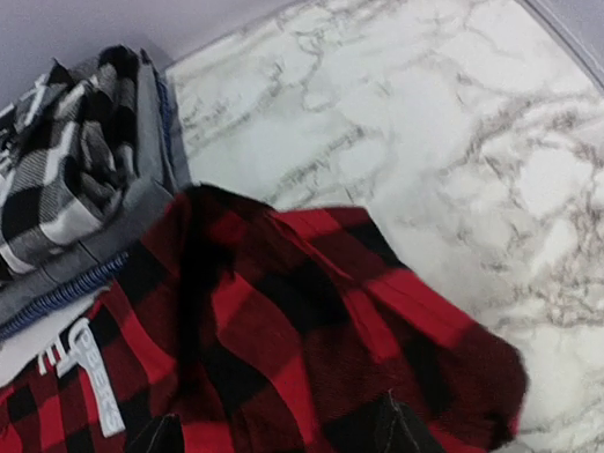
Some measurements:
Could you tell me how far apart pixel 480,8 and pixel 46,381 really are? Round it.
Around 48 centimeters

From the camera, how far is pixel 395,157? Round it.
Around 25 centimeters

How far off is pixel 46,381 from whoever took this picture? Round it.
Around 26 centimeters

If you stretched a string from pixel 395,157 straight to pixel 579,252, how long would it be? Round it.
Around 13 centimeters

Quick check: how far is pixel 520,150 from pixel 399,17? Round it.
Around 16 centimeters

